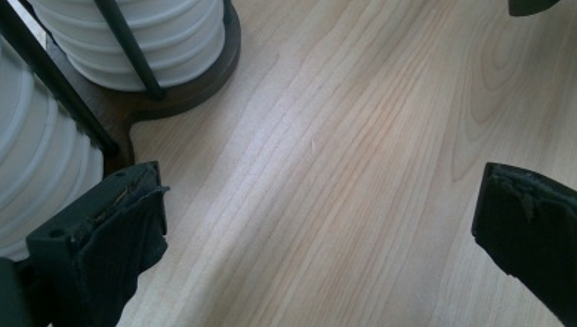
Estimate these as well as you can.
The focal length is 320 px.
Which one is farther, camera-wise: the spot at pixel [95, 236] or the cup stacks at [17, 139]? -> The cup stacks at [17, 139].
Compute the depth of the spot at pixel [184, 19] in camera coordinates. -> Around 14.3 cm.
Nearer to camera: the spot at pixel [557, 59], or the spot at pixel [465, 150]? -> The spot at pixel [465, 150].
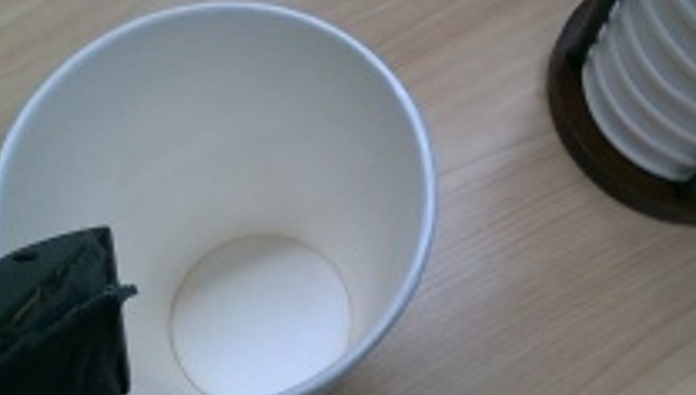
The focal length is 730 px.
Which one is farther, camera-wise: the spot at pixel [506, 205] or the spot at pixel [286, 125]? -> The spot at pixel [506, 205].
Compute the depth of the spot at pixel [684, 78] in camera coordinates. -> Around 20.9 cm.
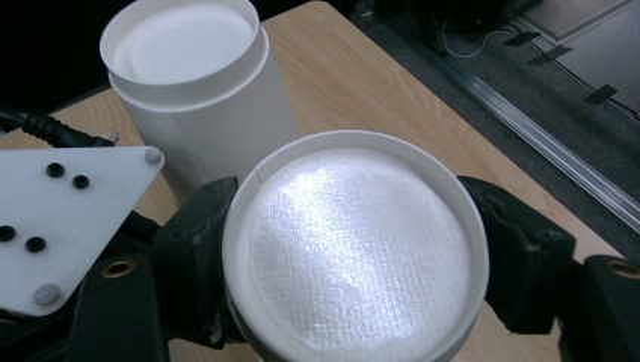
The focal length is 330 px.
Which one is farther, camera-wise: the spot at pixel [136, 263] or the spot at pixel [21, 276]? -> The spot at pixel [21, 276].
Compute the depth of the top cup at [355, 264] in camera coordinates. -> Around 7.5 cm.
